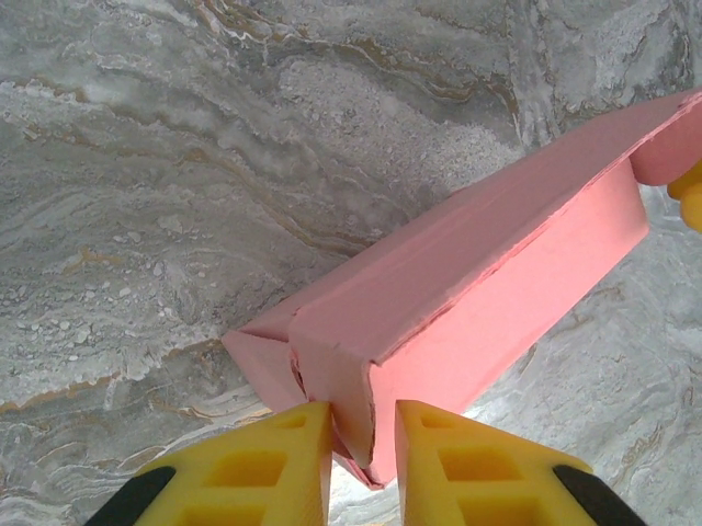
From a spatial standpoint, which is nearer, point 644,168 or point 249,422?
point 644,168

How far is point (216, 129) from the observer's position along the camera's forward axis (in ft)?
0.668

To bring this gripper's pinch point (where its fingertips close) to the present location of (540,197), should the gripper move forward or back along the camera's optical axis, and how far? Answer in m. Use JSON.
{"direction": "forward", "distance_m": 0.027}

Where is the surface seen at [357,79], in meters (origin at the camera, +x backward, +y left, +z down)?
(-0.240, 0.000, -0.103)

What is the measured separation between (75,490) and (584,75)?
1.319 feet

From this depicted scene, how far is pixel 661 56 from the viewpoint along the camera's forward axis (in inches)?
14.88

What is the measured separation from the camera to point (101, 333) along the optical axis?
0.175 meters

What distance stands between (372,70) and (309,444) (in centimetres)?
22.5

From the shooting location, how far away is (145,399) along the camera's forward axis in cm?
17.9

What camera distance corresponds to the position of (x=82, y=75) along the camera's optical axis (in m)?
0.182

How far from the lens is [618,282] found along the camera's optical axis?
31.8cm

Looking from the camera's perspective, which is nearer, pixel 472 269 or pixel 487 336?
pixel 472 269

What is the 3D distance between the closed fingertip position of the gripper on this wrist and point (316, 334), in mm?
22

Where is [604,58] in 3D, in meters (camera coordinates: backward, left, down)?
(-0.342, -0.200, -0.165)

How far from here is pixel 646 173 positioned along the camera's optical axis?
0.155 meters

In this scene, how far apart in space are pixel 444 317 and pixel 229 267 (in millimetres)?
118

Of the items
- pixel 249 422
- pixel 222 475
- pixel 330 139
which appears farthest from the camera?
pixel 330 139

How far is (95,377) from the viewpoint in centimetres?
17.2

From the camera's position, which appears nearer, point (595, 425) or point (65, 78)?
point (65, 78)

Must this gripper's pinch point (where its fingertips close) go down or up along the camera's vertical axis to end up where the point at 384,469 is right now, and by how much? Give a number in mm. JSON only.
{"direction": "down", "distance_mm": 18}

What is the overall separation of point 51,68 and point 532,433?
0.315 m

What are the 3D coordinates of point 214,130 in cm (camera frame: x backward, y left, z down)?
(-20.3, 6.7, -6.3)

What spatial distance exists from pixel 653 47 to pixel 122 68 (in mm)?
421

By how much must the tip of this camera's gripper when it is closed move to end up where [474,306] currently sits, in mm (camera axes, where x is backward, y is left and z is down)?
(-29, -32, -23)

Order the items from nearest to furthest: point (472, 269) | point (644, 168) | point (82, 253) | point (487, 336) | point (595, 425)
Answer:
1. point (472, 269)
2. point (487, 336)
3. point (644, 168)
4. point (82, 253)
5. point (595, 425)

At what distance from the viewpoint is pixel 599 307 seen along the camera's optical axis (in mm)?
306

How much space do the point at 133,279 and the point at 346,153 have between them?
0.122 metres
